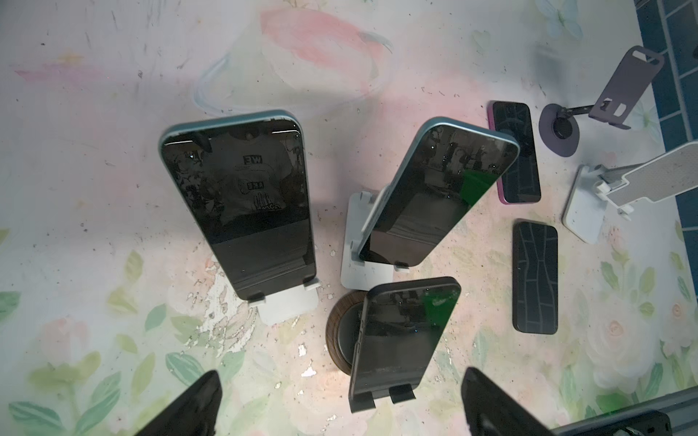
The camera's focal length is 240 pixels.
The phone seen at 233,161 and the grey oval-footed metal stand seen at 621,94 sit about 49.5 cm from each other.
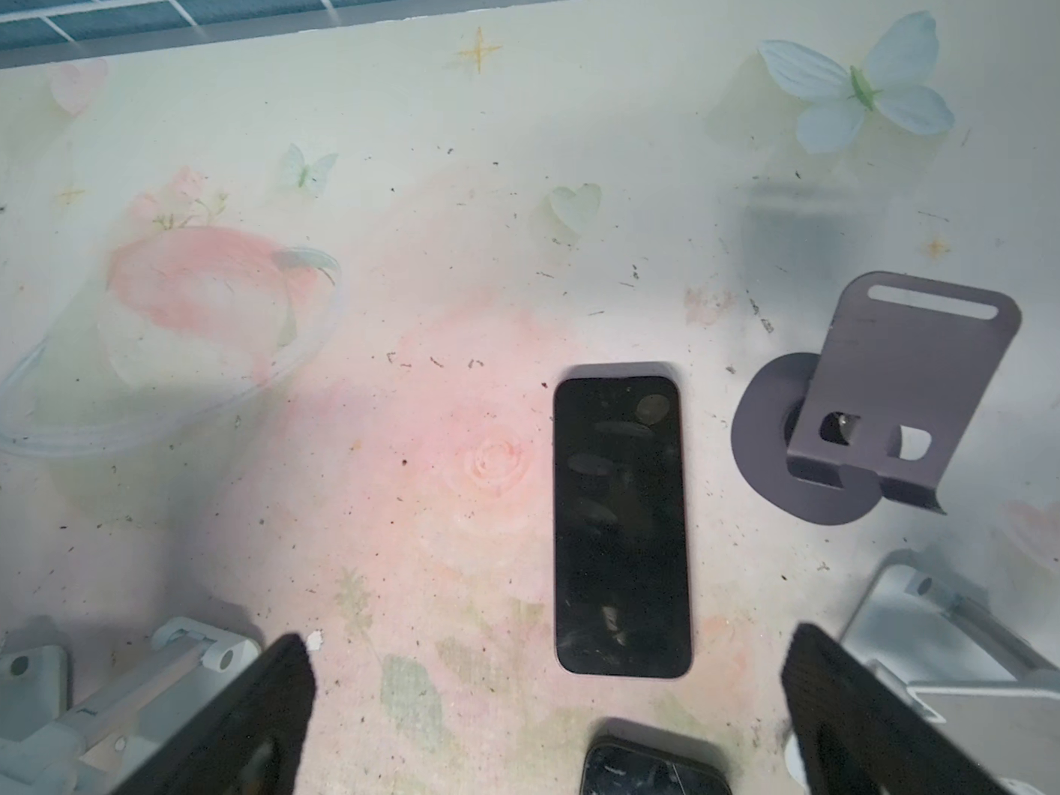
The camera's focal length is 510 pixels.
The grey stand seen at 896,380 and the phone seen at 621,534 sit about 14.4 cm from each other.
